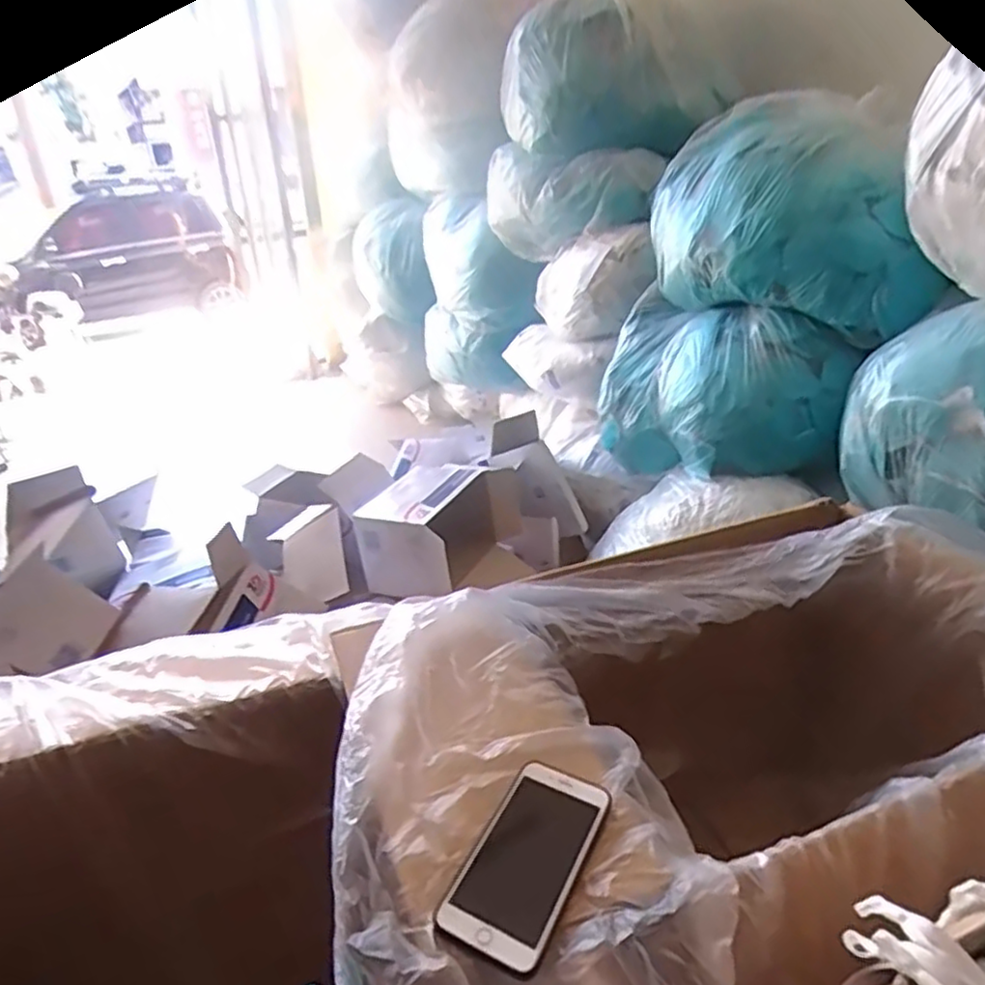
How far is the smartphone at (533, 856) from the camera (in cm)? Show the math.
Opposite edges: (569, 775), (478, 954)
Real span across the view ~ 15.4 cm
Span in pixels = sqrt((569 - 478)**2 + (954 - 775)**2) = 201 px
Focal length ~ 690 px
Depth = focal length * real span / span in pixels = 690 * 15.4 / 201 = 52.9 cm
